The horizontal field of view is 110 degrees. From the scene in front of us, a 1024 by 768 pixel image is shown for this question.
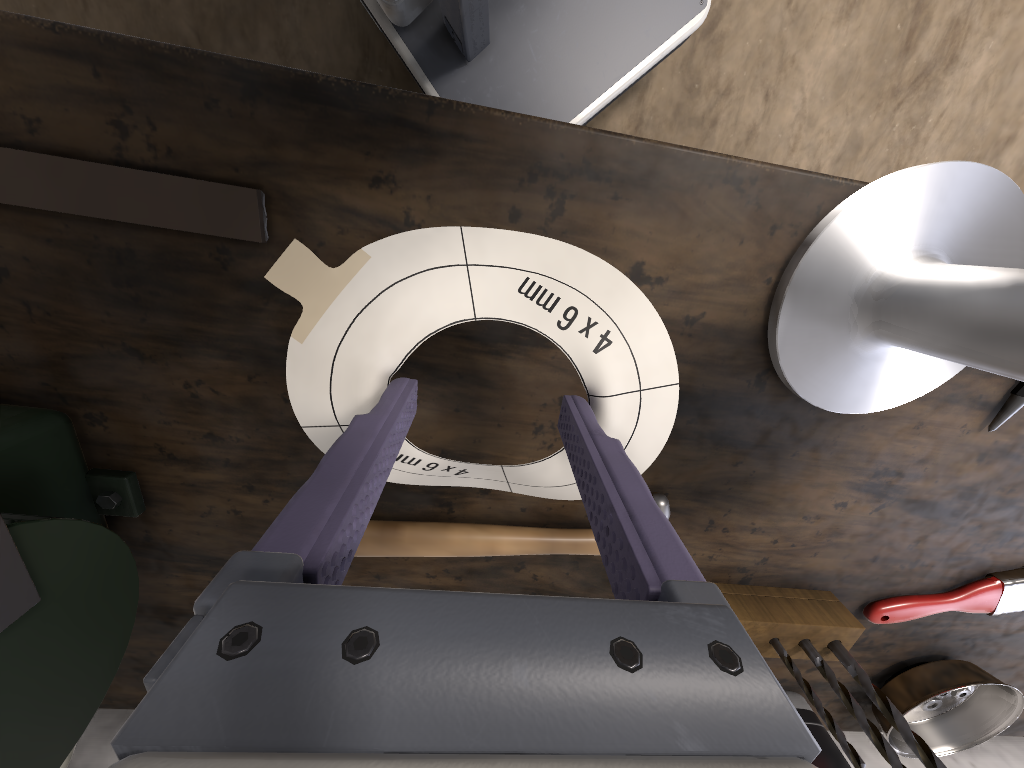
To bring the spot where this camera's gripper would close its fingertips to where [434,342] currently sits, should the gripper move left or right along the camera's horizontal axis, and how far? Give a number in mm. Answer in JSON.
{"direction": "left", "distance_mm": 46}

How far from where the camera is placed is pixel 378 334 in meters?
0.15

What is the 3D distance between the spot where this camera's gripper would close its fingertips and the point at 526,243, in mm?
76

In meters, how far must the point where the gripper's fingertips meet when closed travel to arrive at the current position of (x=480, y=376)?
0.11

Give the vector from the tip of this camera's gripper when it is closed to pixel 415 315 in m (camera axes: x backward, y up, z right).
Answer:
(0.015, 0.038, -0.030)

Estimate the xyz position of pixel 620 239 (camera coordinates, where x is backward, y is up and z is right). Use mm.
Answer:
(-241, 96, 72)

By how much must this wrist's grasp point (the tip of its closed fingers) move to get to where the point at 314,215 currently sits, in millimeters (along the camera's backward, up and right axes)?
(-59, 115, -114)

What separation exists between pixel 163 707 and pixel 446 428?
249mm

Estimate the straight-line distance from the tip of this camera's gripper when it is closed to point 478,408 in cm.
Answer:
11.7

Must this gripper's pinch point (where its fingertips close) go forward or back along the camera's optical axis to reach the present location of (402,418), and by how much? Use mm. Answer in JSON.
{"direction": "back", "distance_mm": 33}

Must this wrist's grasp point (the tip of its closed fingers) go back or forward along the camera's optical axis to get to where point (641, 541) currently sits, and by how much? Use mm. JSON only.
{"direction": "back", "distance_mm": 80}

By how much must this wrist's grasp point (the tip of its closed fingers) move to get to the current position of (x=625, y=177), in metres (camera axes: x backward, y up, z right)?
(-0.059, 0.138, 0.081)

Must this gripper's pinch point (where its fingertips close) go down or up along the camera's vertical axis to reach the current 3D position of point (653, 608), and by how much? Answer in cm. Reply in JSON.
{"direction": "down", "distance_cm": 2.8}

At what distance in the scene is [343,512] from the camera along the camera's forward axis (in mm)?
84

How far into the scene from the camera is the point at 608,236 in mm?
240

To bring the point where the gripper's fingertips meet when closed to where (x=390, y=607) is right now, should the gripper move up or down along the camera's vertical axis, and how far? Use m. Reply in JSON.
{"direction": "down", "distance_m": 0.024}

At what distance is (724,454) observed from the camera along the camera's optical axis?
1.019ft

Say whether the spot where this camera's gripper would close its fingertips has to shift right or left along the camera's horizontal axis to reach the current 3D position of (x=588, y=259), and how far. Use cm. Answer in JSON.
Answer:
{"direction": "right", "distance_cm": 4.5}

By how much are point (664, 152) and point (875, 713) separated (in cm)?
68.7

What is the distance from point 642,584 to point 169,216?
30.9 cm
